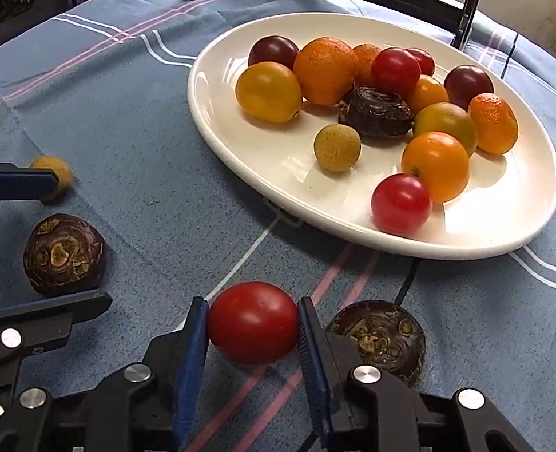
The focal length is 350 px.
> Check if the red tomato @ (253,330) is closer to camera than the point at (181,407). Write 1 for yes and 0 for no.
0
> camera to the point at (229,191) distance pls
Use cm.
Approx. 18.7 cm
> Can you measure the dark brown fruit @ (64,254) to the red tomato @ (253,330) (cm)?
Approx. 9.5 cm
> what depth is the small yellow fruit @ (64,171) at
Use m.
Approx. 0.172 m
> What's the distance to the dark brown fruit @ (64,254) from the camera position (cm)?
Approx. 13.7 cm
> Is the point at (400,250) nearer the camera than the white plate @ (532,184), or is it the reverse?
The point at (400,250)
